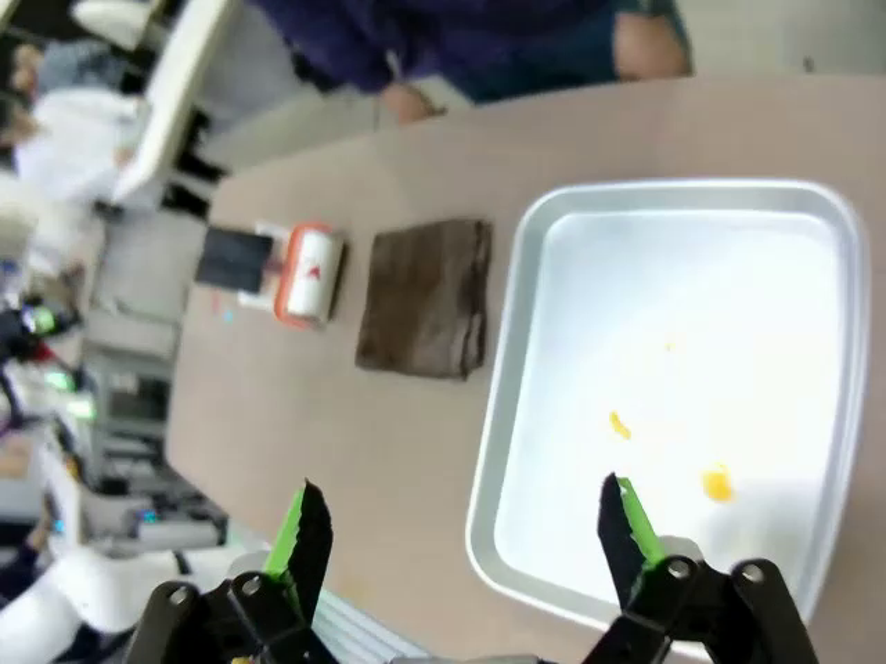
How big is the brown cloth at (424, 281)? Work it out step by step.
True size ≈ 16.3 cm
Opposite edges: (419, 375), (428, 224)
Size in pixels = √((428 − 419)² + (375 − 224)²) = 151 px
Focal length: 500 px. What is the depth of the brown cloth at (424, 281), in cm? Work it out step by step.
Depth = focal length × true size / size in pixels = 500 × 16.3 / 151 = 54.0 cm
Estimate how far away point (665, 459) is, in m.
0.358
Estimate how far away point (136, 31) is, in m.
3.708
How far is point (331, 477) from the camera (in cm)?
58.7
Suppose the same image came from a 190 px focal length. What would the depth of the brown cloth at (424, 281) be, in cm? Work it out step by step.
Depth = focal length × true size / size in pixels = 190 × 16.3 / 151 = 20.5 cm
